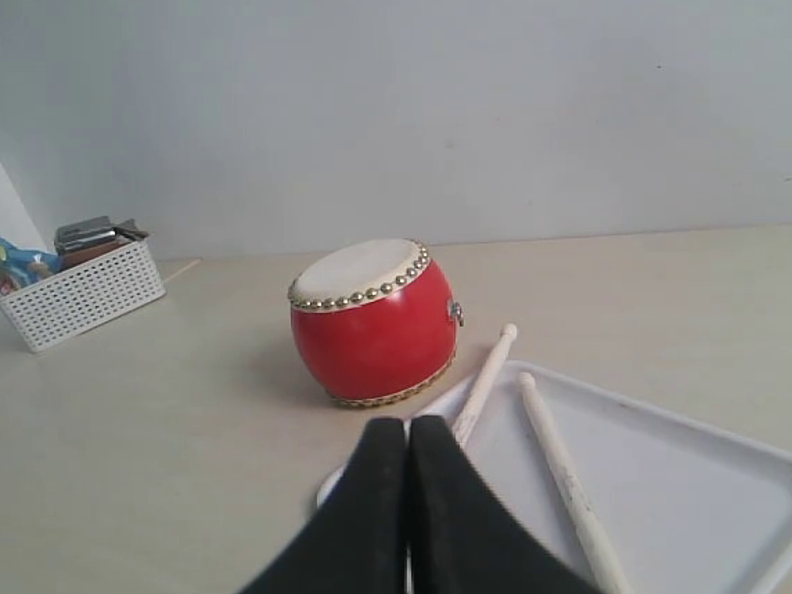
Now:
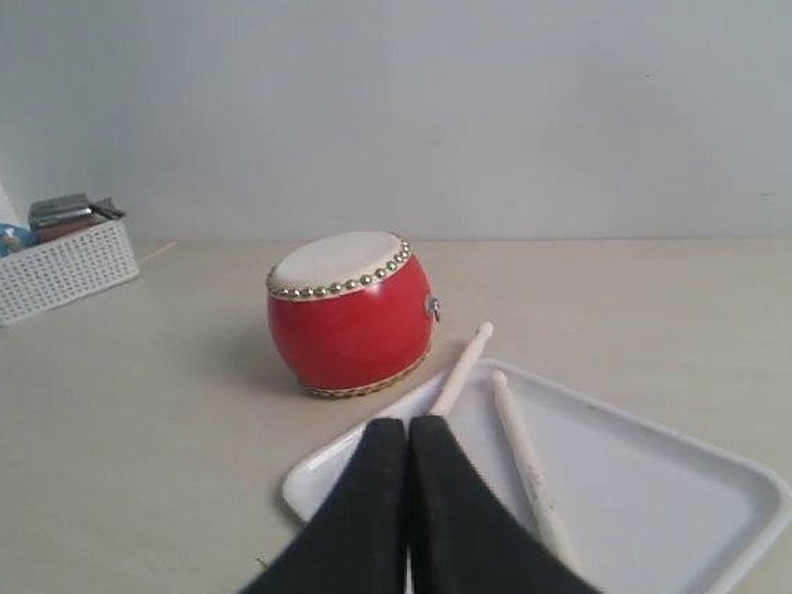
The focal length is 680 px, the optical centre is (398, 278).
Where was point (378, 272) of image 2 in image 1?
[398, 279]
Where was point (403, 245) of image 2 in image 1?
[422, 251]
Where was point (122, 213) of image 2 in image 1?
[145, 234]
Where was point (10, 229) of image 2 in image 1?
[37, 255]
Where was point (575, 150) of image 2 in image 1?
[591, 144]
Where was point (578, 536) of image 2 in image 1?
[615, 538]
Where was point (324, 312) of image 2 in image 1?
[347, 322]
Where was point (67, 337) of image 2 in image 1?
[97, 359]
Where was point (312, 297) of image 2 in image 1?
[334, 307]
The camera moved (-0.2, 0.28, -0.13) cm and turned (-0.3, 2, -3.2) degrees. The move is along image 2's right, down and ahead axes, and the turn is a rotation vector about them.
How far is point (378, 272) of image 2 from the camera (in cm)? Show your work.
Same point in image 1: (398, 279)
Lens distortion: small
With the camera's turn undone = (398, 279) rotated by (0.3, -2, 3.2) degrees = (374, 275)
Shift in x = 374 − 378 = -4 px, too small to triangulate
Estimated depth ≈ 52.2 cm
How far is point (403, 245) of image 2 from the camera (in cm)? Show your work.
Same point in image 1: (422, 251)
Lens distortion: small
With the camera's turn undone = (422, 251) rotated by (0.3, -2, 3.2) degrees = (400, 248)
Shift in x = 400 − 403 = -3 px, too small to triangulate
Estimated depth ≈ 55.8 cm
